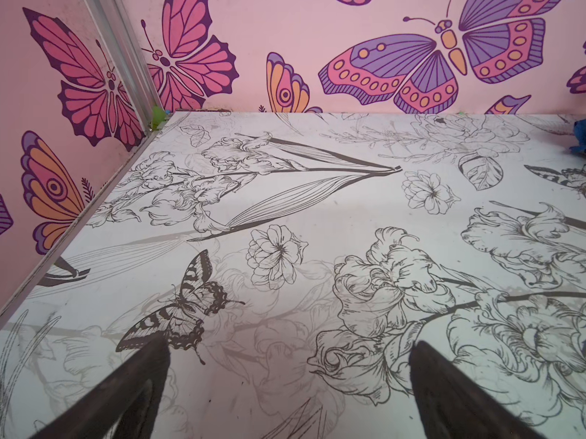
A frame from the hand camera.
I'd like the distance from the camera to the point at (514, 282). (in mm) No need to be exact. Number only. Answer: 201
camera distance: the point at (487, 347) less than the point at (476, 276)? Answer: Yes
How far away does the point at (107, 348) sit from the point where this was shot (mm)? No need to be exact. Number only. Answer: 175
